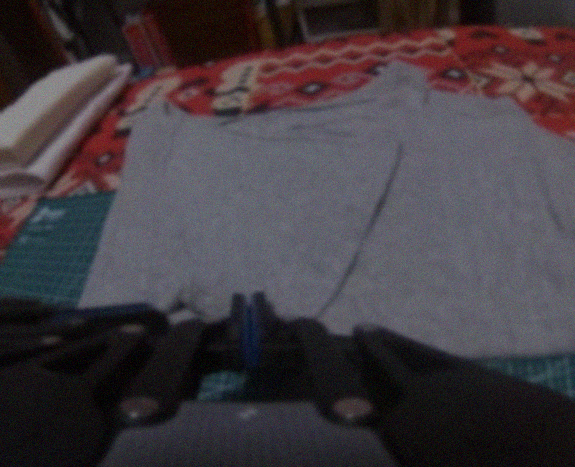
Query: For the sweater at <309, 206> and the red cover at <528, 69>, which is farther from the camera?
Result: the red cover
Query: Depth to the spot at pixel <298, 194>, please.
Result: 8.7 inches
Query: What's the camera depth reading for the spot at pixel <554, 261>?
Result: 5.8 inches
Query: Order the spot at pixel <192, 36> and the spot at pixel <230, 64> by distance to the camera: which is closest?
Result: the spot at pixel <230, 64>
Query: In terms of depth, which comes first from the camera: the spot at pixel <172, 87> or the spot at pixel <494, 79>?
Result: the spot at pixel <494, 79>
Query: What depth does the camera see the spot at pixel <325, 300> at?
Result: 6.8 inches
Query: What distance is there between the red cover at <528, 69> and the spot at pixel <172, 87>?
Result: 16.7 inches
